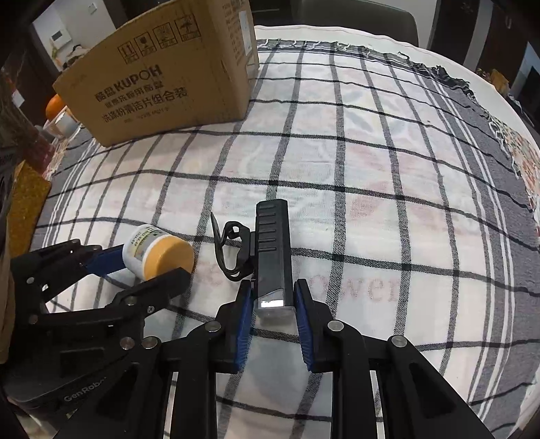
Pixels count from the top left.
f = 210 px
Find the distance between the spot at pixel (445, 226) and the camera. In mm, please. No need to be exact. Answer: 136
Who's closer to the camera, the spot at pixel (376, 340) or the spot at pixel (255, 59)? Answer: spot at pixel (376, 340)
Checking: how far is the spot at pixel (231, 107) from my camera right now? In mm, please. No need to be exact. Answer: 192
